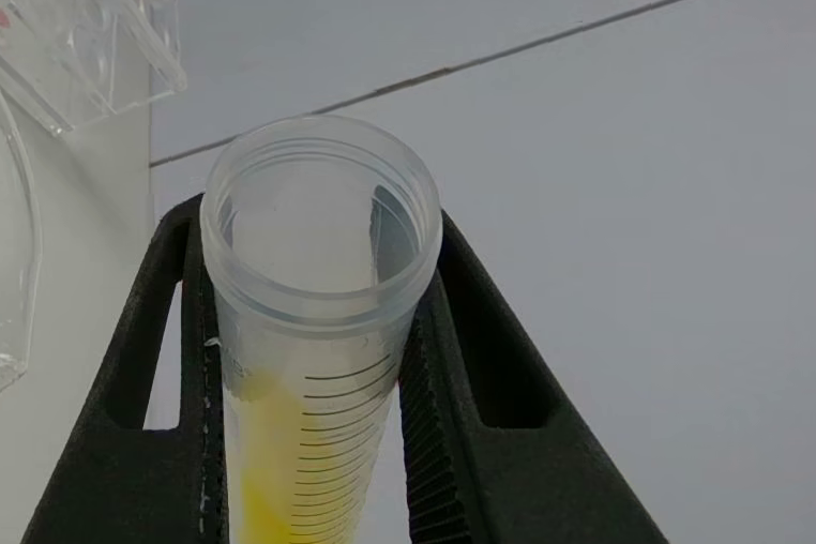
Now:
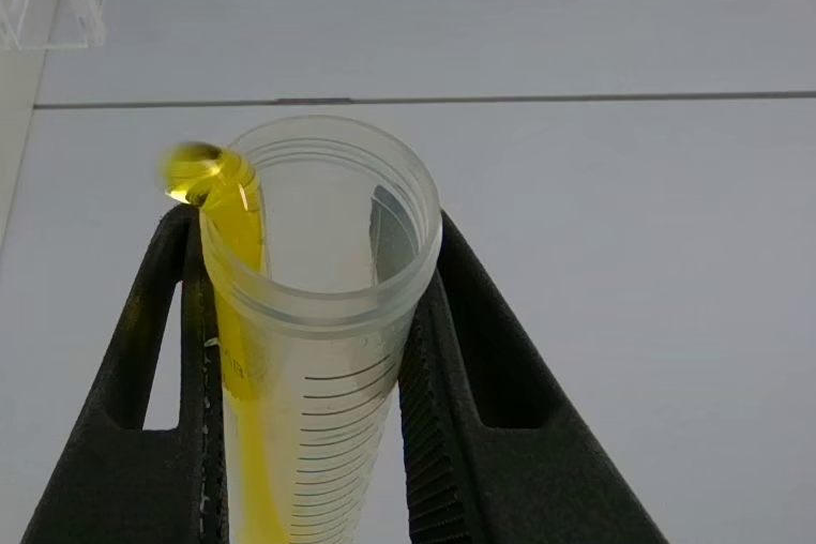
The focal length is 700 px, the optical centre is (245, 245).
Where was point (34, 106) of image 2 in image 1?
[150, 165]
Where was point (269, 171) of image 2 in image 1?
moved
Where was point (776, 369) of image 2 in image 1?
out of view
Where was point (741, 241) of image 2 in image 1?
out of view
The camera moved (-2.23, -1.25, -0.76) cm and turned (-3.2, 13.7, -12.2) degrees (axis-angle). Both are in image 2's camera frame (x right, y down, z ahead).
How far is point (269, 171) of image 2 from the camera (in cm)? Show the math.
In image 1: it moved, so can't triangulate
Depth ≈ 11.7 cm
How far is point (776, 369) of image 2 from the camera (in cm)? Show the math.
In image 1: out of view, so can't triangulate
Depth ≈ 32.7 cm
